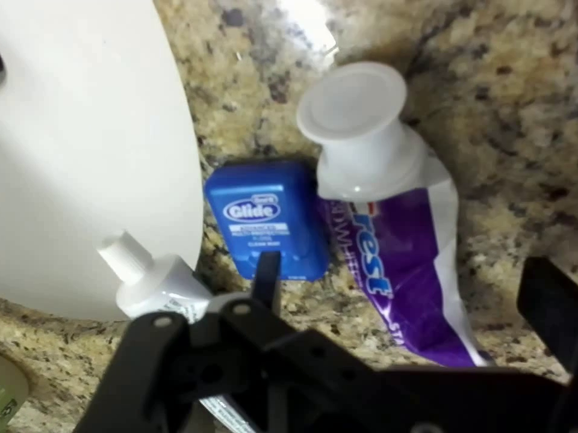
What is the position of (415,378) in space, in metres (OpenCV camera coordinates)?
(0.026, 0.034, 0.090)

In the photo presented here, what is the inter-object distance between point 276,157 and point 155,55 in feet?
0.185

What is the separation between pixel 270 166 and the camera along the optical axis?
166mm

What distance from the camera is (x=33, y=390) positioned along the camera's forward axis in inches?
14.99

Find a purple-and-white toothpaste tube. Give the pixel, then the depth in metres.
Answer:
[393, 232], 0.142 metres

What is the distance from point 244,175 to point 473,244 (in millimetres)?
91

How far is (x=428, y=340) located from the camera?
0.526 ft

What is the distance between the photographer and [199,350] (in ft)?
0.360

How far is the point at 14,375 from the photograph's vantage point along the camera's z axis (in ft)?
1.181

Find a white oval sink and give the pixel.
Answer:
(82, 150)

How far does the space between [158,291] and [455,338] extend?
0.126 meters

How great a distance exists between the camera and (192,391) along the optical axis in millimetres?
113

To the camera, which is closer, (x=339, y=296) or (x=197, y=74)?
(x=197, y=74)

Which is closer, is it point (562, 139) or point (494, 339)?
point (562, 139)

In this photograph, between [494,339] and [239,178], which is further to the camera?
[494,339]

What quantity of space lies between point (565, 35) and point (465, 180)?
0.052 meters

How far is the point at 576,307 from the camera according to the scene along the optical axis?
0.397ft

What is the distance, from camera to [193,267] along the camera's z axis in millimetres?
225

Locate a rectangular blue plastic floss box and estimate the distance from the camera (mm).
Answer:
[265,213], 169 mm

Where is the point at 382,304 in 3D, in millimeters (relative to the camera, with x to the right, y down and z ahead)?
(34, 32, 159)
